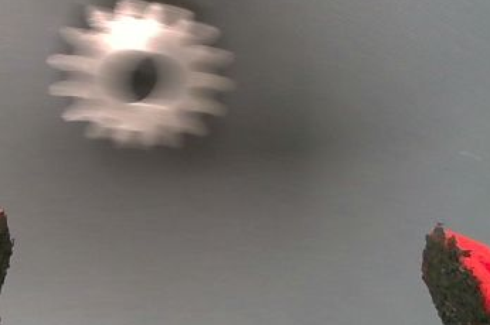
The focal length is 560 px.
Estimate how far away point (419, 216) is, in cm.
20.4
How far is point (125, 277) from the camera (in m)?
0.20
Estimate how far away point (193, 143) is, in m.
0.18
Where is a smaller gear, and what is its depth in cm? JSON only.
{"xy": [143, 82], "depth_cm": 15.7}
